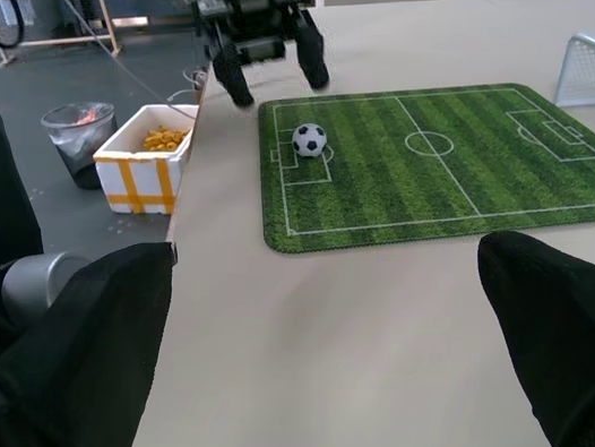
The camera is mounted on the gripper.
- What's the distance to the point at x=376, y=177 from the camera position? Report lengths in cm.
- 27.0 centimetres
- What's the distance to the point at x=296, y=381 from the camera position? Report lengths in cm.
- 16.1 centimetres
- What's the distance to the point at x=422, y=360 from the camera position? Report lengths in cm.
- 16.4 centimetres
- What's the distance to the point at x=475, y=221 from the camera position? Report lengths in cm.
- 23.0 centimetres
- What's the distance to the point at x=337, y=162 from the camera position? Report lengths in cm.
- 28.8 centimetres
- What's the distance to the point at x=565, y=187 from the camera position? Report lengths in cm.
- 24.9 centimetres
